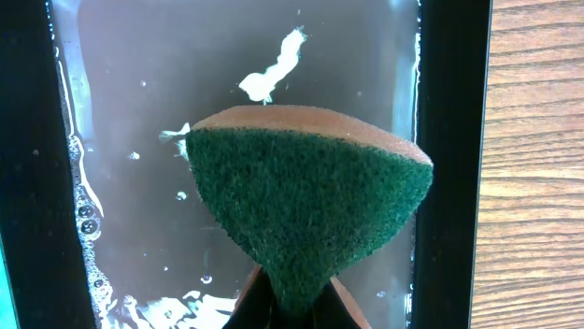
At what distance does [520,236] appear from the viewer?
7.45 inches

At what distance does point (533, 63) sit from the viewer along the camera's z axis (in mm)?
171

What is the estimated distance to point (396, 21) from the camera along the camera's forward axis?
0.152 metres

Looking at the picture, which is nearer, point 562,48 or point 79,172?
point 79,172

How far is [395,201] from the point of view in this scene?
2.72 inches

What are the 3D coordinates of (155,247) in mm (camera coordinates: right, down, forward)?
(-70, 42, 154)

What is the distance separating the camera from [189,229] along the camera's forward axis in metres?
0.155

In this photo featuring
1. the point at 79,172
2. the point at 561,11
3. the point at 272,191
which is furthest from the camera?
the point at 561,11

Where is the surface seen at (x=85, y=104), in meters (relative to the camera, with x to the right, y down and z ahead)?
(-0.095, -0.028, 0.138)

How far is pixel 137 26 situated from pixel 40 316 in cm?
12.9

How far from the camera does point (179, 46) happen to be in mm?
140

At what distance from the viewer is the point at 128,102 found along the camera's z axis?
0.141 metres

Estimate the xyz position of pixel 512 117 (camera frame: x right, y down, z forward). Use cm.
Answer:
(12.8, -2.7, 17.5)

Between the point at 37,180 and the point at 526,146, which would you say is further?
the point at 526,146

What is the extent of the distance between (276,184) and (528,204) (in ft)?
0.633

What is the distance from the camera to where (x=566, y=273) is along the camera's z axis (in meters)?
0.199

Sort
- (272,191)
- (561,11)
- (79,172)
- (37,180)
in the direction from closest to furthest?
(272,191) < (37,180) < (79,172) < (561,11)

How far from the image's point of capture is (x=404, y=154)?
0.225ft

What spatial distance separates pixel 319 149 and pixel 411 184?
0.024 meters

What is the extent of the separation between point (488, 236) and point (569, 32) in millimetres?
125

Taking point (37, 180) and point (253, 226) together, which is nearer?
point (253, 226)

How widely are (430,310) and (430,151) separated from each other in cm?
8.9
